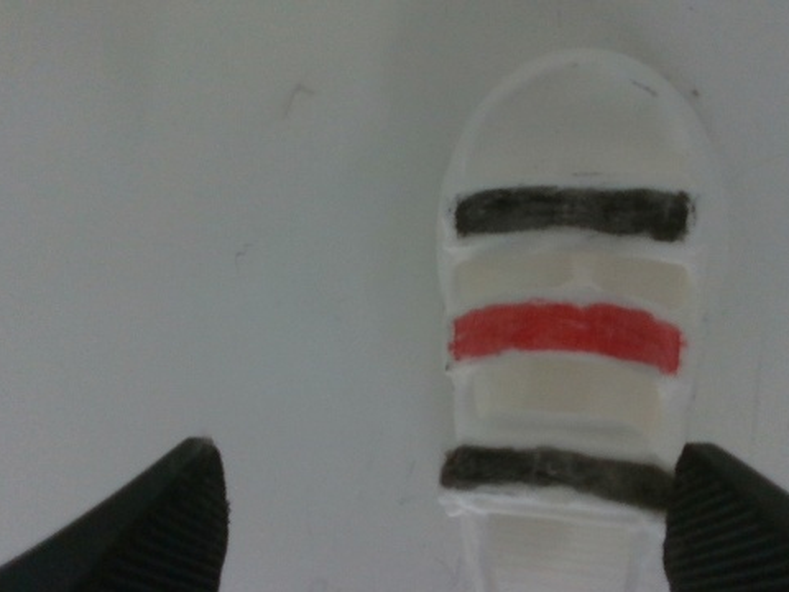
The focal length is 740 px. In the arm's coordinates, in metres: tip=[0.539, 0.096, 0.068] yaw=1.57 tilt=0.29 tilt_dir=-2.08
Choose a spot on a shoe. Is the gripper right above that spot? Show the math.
Shoe: at (571, 313)
Spot straight below the gripper: (450, 479)
Gap right in the image ≈ 0.019 m
Gap up in the image ≈ 0.029 m
Image right, in the arm's axes = (cos(yaw), sin(yaw)) = (cos(1.57), sin(1.57)) = (0.001, 1.000)
Image up, in the arm's axes = (-sin(yaw), cos(yaw)) = (-1.000, 0.001)
Move = gap right × image right + gap up × image up = 0.019 × (0.001, 1.000) + 0.029 × (-1.000, 0.001) = (-0.029, 0.019) m
New position = tip + move = (0.539, 0.096) + (-0.029, 0.019) = (0.510, 0.115) m
Distance to move = √((-0.029)² + 0.019²) = 0.035 m
Lined up (within 0.02 m)? 0.035 ≥ 0.02, so no
